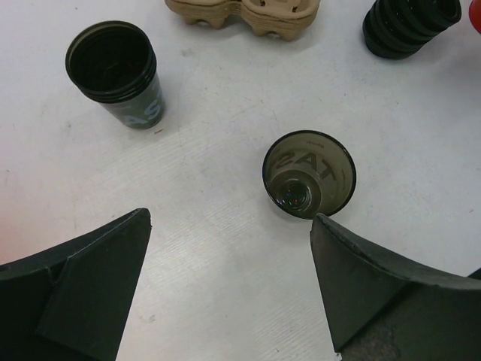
**Question:** How far forward, along the gripper's axis, is the brown pulp cup carrier from the tips of the jaws?
**Answer:** approx. 31 cm

**Question:** aim check on the brown pulp cup carrier, tolerance 3 cm
(yes/no)
**Answer:** no

